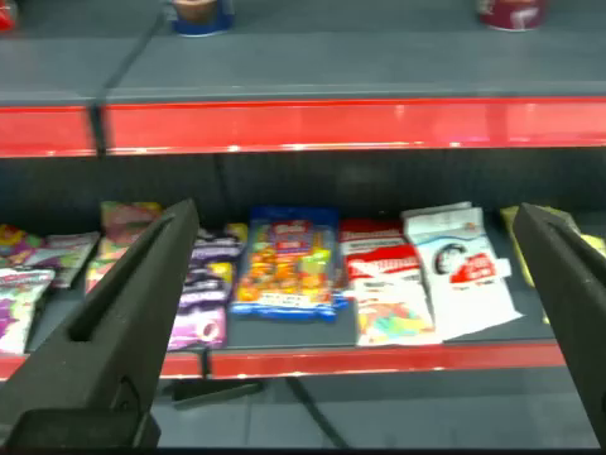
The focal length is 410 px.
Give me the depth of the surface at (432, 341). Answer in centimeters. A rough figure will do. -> 61 centimeters, roughly.
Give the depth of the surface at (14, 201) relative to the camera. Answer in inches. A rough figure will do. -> Roughly 32 inches.
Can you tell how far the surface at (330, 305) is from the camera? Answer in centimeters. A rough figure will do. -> I'd say 63 centimeters.
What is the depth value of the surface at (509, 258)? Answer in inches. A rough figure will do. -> About 28 inches from the camera.
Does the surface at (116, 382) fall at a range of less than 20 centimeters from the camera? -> Yes.
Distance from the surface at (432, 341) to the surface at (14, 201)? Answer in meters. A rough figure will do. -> Roughly 0.79 meters in a straight line.
